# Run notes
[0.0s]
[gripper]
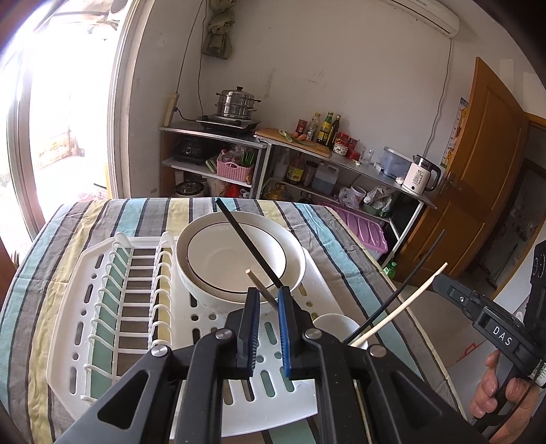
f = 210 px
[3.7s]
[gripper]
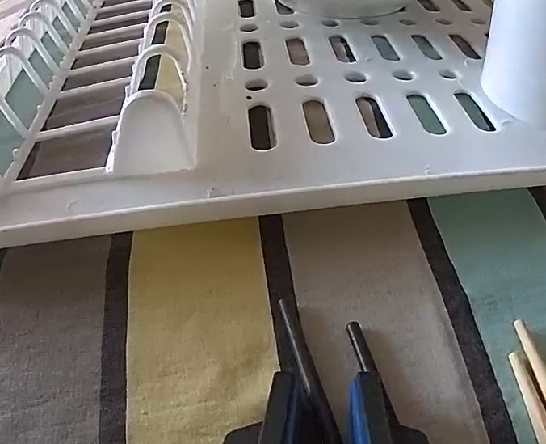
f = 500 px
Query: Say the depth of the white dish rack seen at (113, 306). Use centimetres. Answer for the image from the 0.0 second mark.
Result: 20.1 centimetres
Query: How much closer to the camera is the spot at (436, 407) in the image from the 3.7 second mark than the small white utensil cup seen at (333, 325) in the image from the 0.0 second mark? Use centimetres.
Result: 8.4 centimetres
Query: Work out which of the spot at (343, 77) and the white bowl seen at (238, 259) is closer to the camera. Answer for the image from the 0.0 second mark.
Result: the white bowl seen at (238, 259)
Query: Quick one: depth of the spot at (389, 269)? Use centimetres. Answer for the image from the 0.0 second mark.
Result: 129.9 centimetres
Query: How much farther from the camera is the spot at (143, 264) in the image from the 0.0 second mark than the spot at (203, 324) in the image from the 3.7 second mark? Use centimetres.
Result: 13.1 centimetres
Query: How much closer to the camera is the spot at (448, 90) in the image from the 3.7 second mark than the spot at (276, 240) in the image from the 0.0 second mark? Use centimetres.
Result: 6.4 centimetres
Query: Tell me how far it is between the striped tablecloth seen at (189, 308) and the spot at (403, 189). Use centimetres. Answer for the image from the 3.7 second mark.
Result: 7.8 centimetres
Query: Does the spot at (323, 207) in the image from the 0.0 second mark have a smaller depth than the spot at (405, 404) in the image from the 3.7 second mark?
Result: nope
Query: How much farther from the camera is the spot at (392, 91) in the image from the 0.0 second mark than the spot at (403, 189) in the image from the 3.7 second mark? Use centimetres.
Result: 88.9 centimetres
